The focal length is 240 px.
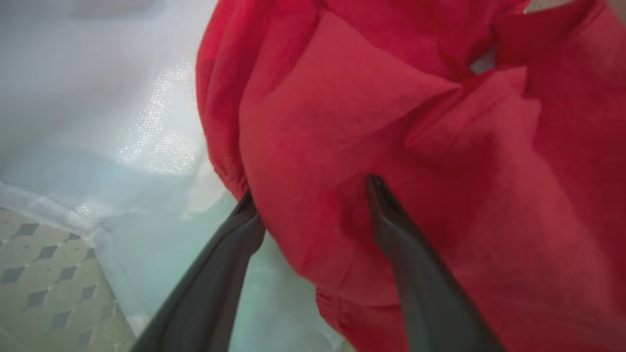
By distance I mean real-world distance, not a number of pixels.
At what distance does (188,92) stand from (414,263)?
12.7 centimetres

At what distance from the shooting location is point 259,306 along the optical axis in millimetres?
132

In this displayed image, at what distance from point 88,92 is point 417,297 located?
0.143m

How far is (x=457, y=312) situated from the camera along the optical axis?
5.4 cm

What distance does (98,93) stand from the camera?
9.9cm

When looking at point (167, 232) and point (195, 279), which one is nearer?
point (195, 279)

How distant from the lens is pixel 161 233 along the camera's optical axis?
12.9 centimetres

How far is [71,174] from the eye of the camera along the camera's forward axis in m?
0.104

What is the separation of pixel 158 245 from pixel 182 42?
4.19 inches

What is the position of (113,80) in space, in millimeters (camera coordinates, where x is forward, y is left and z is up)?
(101, 88, 38)

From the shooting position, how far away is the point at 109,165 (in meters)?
0.114

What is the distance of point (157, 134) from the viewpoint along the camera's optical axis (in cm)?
12.1

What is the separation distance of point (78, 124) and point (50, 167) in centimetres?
2.3

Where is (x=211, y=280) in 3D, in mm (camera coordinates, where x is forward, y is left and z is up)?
(62, 27, -30)

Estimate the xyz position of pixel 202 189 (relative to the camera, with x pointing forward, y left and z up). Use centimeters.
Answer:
(13.4, 6.3, -1.3)

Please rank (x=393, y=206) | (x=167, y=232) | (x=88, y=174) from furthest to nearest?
(x=167, y=232) → (x=88, y=174) → (x=393, y=206)

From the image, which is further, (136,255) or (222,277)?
(136,255)

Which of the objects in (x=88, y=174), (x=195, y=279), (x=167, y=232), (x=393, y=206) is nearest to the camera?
(x=195, y=279)

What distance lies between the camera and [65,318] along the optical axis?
0.090m

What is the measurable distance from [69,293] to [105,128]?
7.5 cm

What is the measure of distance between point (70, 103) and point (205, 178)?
0.065 metres

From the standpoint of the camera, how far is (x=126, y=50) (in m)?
0.098

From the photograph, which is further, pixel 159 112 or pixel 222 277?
pixel 159 112
